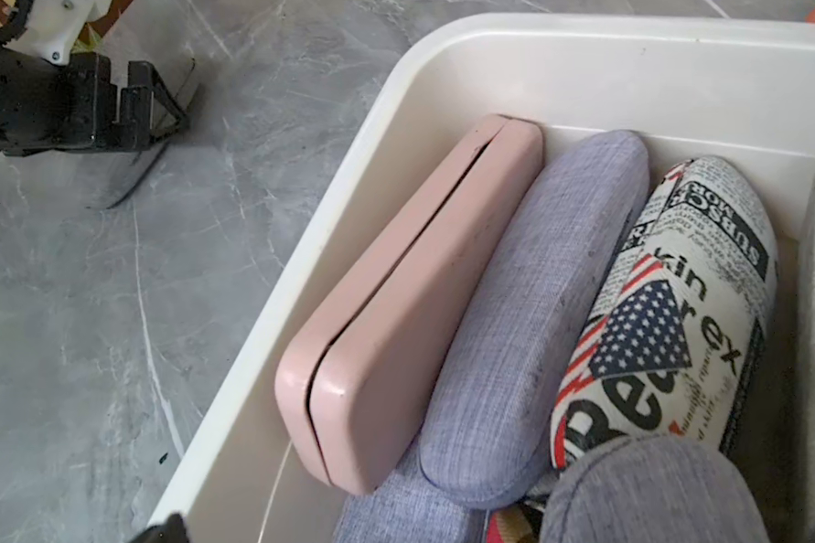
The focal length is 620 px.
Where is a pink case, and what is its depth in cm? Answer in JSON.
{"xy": [361, 359], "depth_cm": 19.4}
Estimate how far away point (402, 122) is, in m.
0.262
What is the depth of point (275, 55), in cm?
60.7
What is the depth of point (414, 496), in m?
0.237
